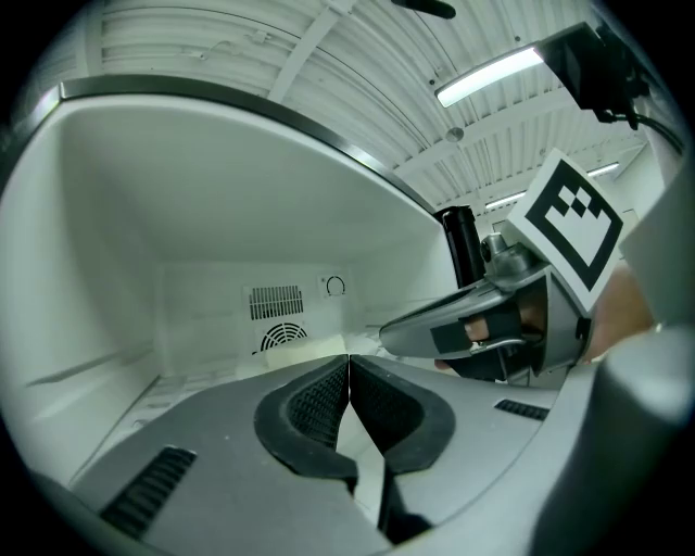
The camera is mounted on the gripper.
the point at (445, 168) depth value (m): 2.82
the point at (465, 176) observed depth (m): 3.05
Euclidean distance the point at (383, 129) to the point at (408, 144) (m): 0.58
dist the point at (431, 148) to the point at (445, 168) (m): 0.92
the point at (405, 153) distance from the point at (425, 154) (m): 0.34
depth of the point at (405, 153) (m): 2.42
